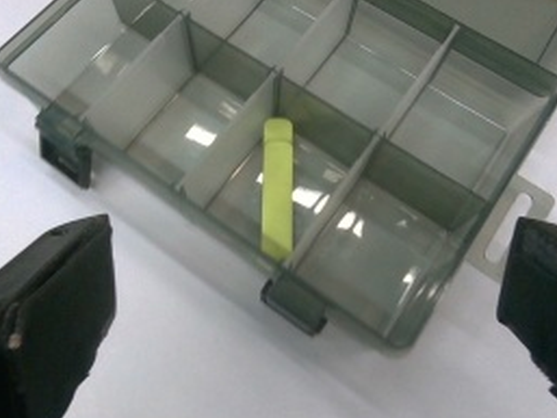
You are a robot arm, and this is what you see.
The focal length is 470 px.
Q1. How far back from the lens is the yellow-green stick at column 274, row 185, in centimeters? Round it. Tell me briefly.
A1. 21 centimetres.

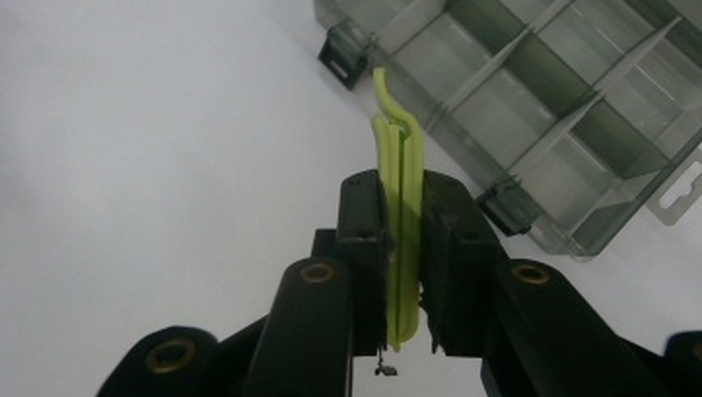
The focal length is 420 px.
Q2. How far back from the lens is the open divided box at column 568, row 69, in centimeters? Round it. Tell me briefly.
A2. 21 centimetres.

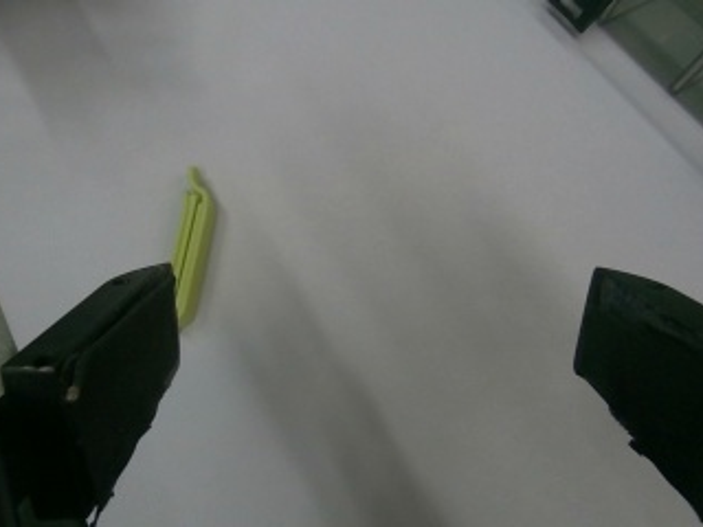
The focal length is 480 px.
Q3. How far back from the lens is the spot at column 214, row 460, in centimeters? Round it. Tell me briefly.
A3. 17 centimetres.

